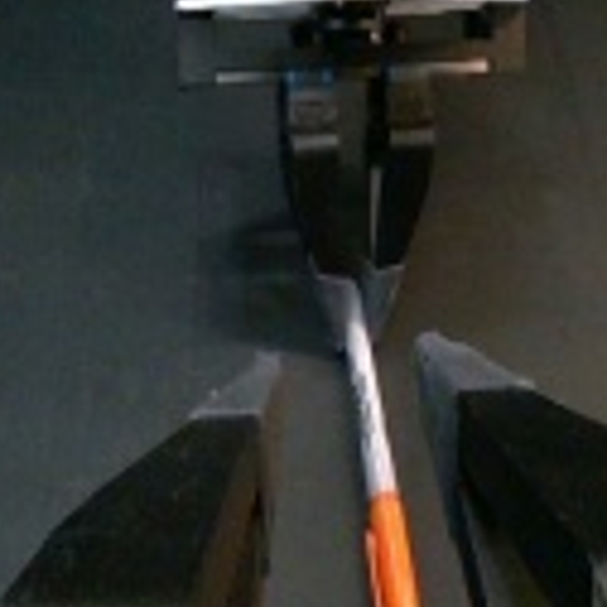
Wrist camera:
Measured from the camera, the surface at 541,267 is 39 centimetres away.
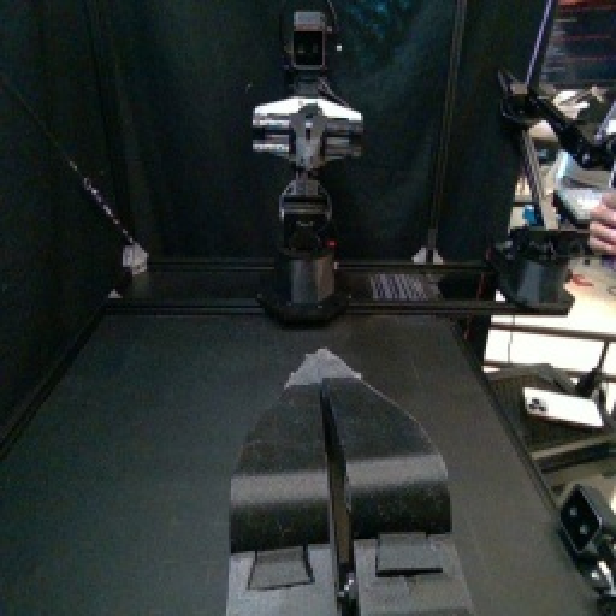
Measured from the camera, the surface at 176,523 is 45 centimetres away.
